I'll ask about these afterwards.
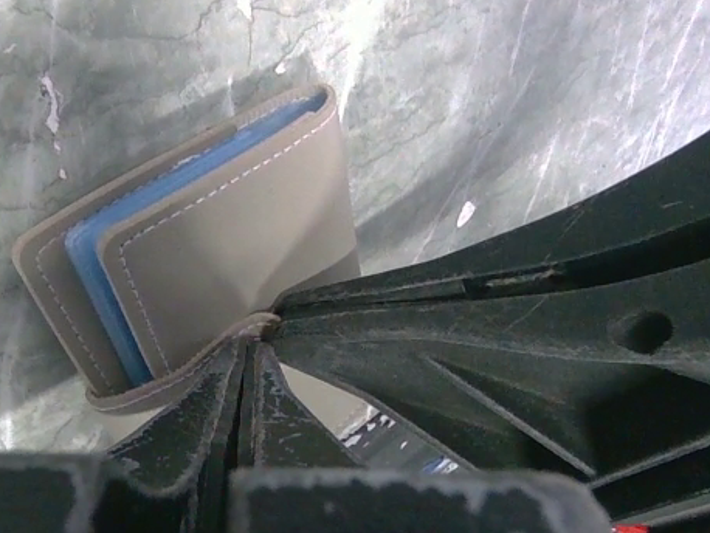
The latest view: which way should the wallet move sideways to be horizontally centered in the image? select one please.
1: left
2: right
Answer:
2
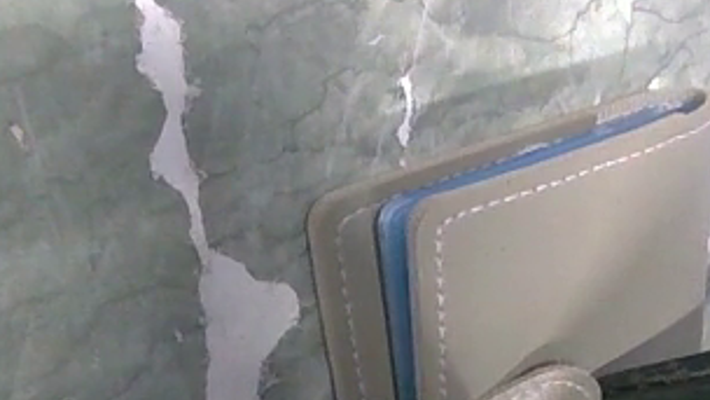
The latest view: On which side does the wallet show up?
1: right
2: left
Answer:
1
